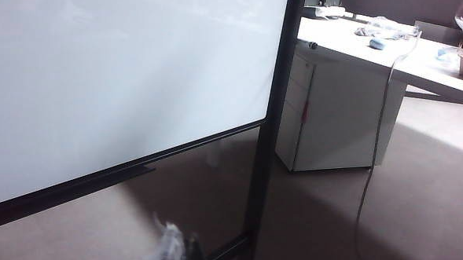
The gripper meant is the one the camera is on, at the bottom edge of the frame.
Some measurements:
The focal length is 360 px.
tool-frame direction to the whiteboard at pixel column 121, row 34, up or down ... down
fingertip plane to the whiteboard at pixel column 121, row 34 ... 39.5 centimeters
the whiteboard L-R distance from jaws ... left by 12.3 centimeters
